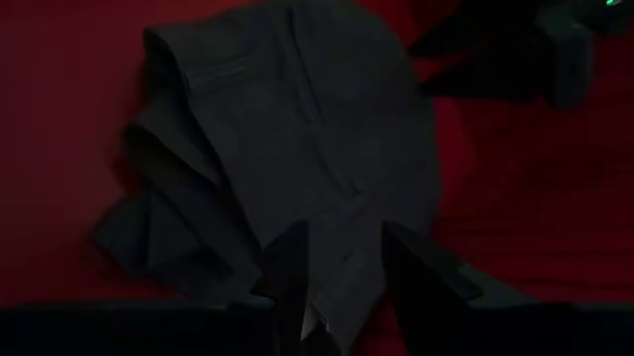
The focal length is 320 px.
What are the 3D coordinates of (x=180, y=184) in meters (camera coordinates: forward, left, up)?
(0.173, 0.075, -0.002)

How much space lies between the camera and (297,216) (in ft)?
0.680

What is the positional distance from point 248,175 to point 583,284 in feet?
0.704

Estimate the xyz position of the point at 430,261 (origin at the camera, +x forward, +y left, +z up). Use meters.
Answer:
(0.074, -0.026, -0.019)

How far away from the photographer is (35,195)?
0.161m

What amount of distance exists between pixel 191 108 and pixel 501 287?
154mm

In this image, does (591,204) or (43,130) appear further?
(591,204)

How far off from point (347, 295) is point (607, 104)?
34.5 cm

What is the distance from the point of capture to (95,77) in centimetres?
18.8

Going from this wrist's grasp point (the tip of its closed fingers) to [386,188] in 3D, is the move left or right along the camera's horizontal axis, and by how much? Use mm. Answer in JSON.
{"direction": "right", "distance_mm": 46}

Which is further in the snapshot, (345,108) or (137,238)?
(345,108)

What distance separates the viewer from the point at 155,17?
0.706ft

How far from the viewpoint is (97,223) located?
17.4 centimetres

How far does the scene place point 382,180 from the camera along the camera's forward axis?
10.45 inches

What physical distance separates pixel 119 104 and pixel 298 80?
113 millimetres

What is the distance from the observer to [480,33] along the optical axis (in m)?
0.307

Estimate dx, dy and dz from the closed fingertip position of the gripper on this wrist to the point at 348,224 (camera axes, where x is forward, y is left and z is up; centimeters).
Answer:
(12.7, -1.1, -1.3)

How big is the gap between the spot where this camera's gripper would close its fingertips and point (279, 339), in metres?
0.053

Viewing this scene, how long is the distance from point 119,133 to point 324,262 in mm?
150

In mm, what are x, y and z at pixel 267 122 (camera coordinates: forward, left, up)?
(199, 32, 37)

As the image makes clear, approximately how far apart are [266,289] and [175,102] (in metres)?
0.142

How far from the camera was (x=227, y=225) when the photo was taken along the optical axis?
0.184 m

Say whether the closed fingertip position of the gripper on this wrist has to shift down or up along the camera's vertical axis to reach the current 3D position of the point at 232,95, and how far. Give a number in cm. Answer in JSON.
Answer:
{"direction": "up", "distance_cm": 6.8}

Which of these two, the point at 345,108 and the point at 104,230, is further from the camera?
the point at 345,108

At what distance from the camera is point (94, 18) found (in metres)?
0.194
